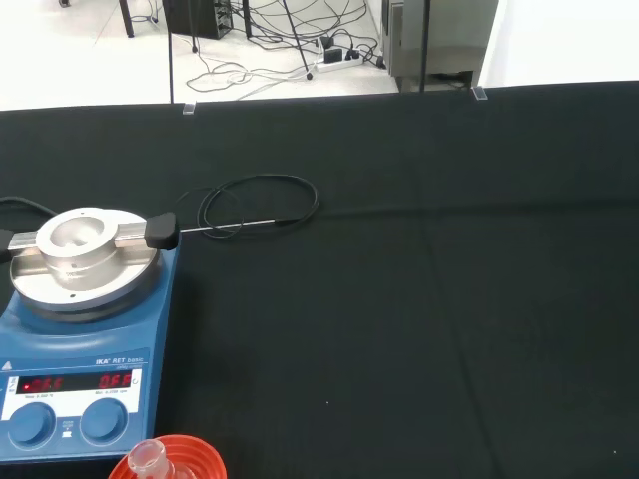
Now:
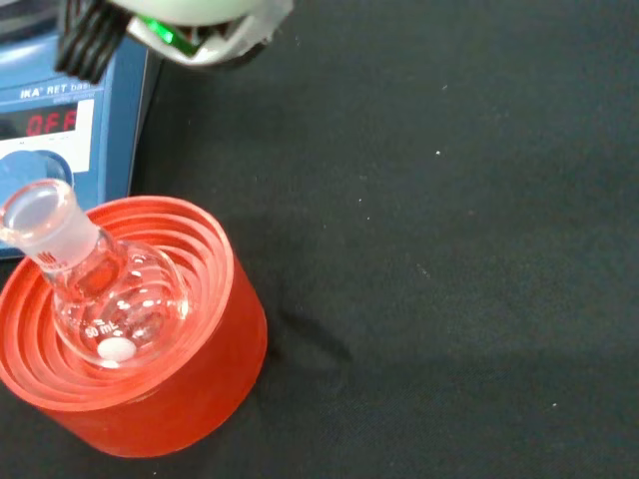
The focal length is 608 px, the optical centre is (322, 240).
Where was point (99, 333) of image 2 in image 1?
out of view
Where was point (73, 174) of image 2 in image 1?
[128, 413]
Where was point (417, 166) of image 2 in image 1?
[316, 411]
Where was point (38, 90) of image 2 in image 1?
[107, 360]
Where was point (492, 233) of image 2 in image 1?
[353, 455]
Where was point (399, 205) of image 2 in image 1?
[306, 435]
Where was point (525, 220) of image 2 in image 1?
[369, 448]
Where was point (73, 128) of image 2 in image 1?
[128, 385]
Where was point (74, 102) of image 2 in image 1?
[129, 369]
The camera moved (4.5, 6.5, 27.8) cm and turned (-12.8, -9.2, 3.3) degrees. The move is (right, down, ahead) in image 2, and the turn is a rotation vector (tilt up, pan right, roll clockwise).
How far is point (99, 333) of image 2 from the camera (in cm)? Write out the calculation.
Same point in image 1: out of view, so can't triangulate
Depth by eye ≈ 21.9 cm
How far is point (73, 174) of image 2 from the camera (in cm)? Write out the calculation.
Same point in image 1: (128, 413)
Lens distortion: small
With the camera's turn undone = (128, 413) rotated by (12.8, 9.2, -3.3) degrees = (242, 276)
Shift in x = 242 − 73 = 169 px
Pixels from centre = 242 − 322 = -80 px
Depth = (focal length × move right − pixels from centre × move ahead) / shift = (608 × 4.5 − (-80) × 27.8) / 169 = (2736 − (-2224)) / 169 = 4960 / 169 = 29.3 cm
